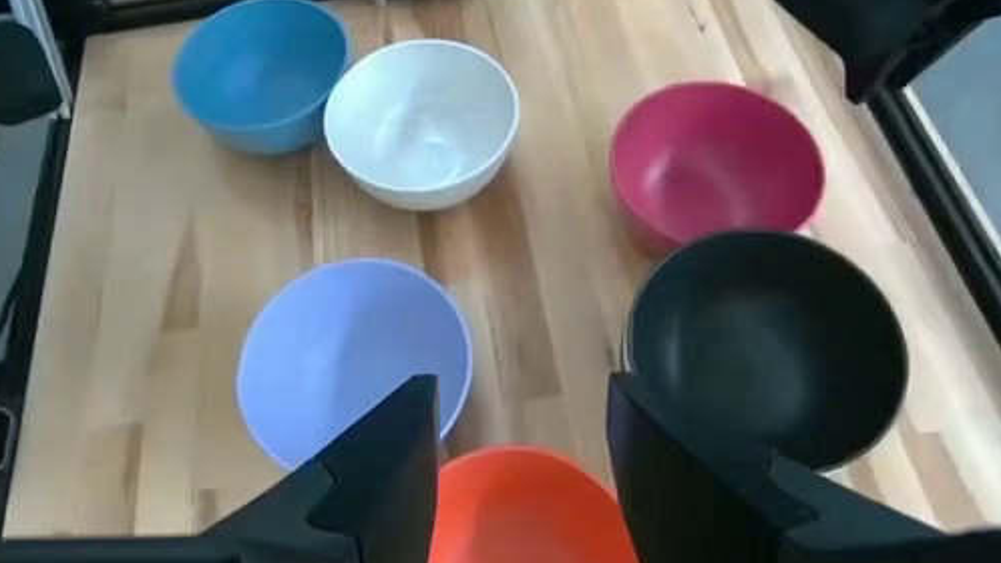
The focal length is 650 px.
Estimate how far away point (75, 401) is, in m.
0.49
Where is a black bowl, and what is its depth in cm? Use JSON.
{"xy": [766, 348], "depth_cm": 43.0}
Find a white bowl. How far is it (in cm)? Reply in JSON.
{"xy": [423, 105], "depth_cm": 55.7}
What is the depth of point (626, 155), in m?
0.49
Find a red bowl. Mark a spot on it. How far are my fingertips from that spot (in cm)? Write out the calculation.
Where the fingertips would meet: at (530, 402), depth: about 10.9 cm
Red bowl: at (712, 157), depth: about 52.5 cm
Ahead = object depth - fingertip depth = 52.5 - 10.9 = 41.6 cm
Right of the fingertips: about 18.7 cm
Down from the fingertips: about -12.6 cm
Distance = sqrt(ahead^2 + right^2 + down^2) = sqrt(41.6^2 + 18.7^2 + (-12.6)^2) = 47.3 cm
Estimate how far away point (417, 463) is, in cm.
8.2
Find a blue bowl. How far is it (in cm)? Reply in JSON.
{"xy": [262, 63], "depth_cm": 59.4}
